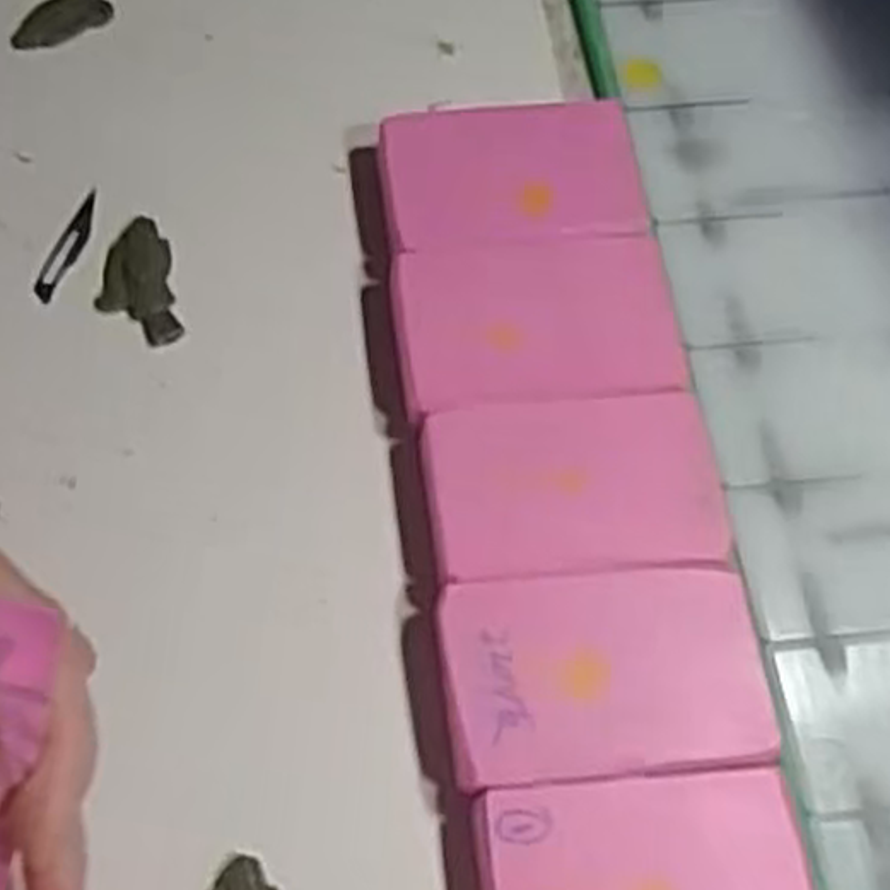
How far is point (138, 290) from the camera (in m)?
0.345
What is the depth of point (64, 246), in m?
0.353
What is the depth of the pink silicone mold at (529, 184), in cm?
35.1
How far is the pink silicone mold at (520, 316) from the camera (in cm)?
33.1
